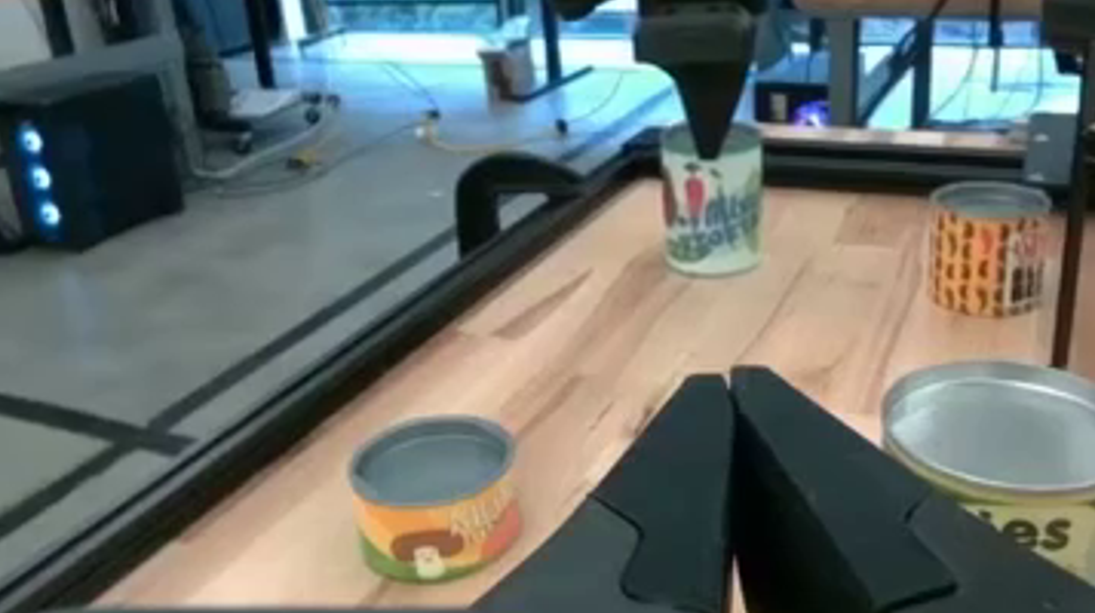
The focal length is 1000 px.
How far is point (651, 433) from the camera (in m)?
0.09
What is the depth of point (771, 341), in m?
0.53
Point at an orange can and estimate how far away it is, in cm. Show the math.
Pixel: (986, 216)
Edge pixels: (986, 315), (991, 186)
Apparent size = sqrt((991 - 986)^2 + (315 - 186)^2) = 129 px
Actual size ≈ 7.3 cm
Depth = focal length * actual size / apparent size = 1000 * 7.3 / 129 = 56.6 cm
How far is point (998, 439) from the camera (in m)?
0.26
